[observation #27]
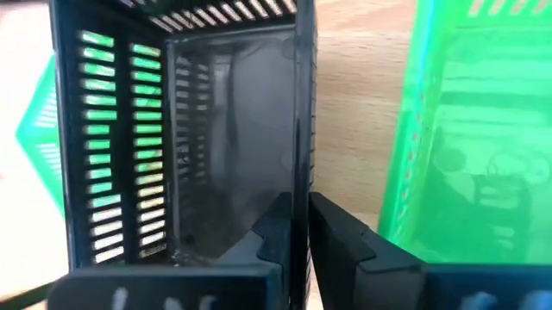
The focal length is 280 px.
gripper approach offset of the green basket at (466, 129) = 1.1 inches
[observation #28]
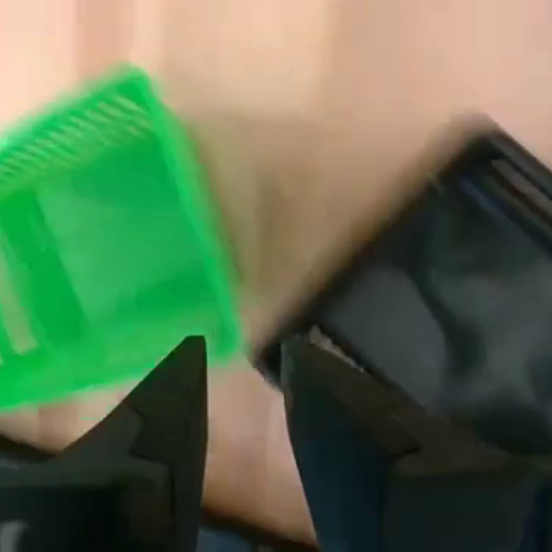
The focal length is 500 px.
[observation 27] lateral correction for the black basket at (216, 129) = Left: 1.7 inches
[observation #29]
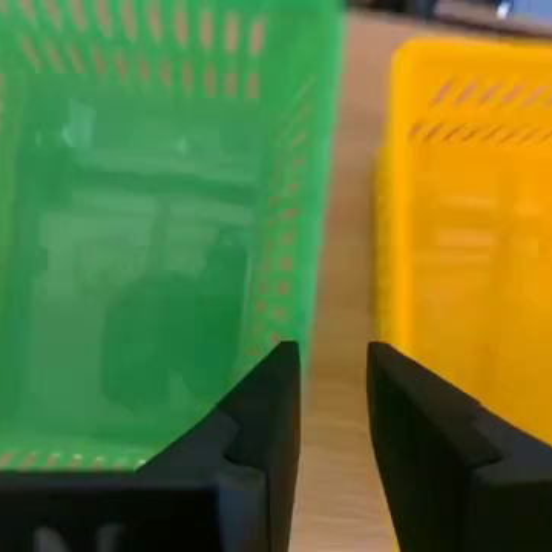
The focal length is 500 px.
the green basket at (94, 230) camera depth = 6.9 inches
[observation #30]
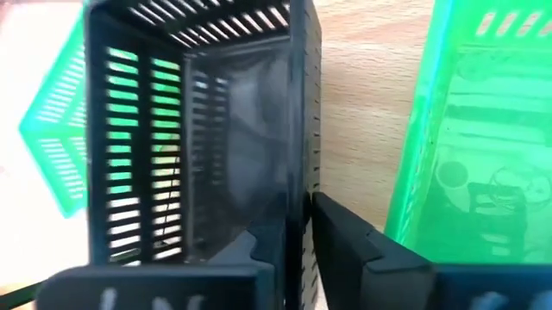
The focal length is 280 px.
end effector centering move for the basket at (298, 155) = Left: 0.1 inches / up: 0.9 inches
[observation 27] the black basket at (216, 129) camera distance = 6.0 inches
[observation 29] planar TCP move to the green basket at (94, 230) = Left: 3.2 inches / up: 0.3 inches
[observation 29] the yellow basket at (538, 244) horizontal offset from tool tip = Right: 3.5 inches
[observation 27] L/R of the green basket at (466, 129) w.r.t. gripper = Right
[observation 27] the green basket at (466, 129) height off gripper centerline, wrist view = Up: 0.9 inches
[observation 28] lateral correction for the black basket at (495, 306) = Right
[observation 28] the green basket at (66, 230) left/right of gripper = Left
